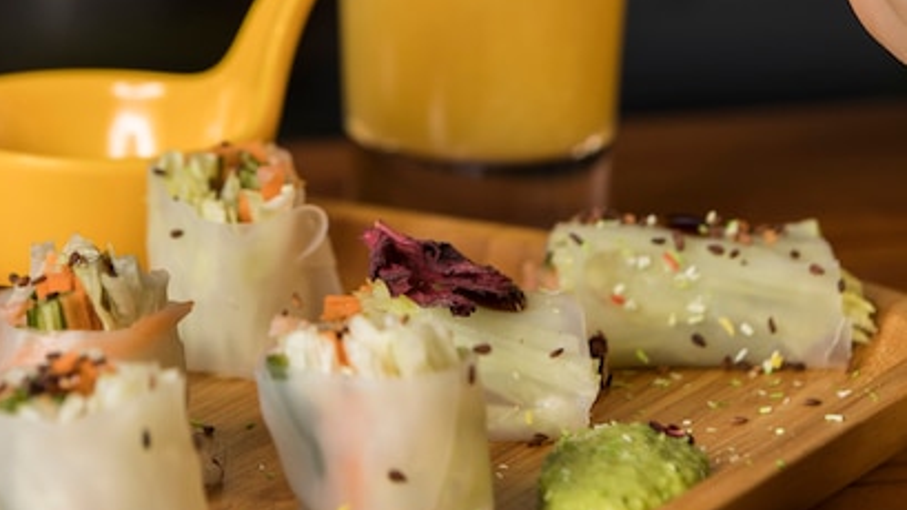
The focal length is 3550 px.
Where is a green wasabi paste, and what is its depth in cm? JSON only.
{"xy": [613, 477], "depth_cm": 50.4}
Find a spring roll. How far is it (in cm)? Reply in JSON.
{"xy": [710, 291], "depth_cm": 57.3}
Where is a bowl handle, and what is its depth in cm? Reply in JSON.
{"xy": [278, 29], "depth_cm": 62.9}
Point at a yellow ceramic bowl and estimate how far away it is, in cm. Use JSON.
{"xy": [98, 134], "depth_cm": 63.0}
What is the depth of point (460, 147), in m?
0.671
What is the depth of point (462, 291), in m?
0.552
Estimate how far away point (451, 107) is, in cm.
67.0
